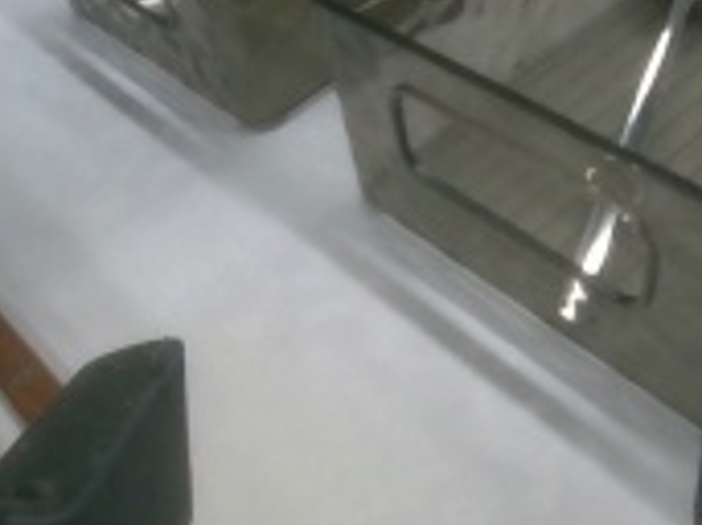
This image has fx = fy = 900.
[request] What is the distance between the camera and the spoon at 642,75 (mm)? Tell me briefly.
[reply] Estimated at 313 mm.
[request] What is the distance between the camera and point 437,268 (mm)? Tell me briefly.
[reply] Estimated at 273 mm.
[request] What is the distance between the camera and point 207,395 (mm)? Tell me briefly.
[reply] Estimated at 256 mm.
[request] What is the distance between the camera and point 264,67 (mm)? Tell me briefly.
[reply] Estimated at 319 mm.
[request] What is the distance between the camera and point 268,477 (mm)? Tell me briefly.
[reply] Estimated at 233 mm.
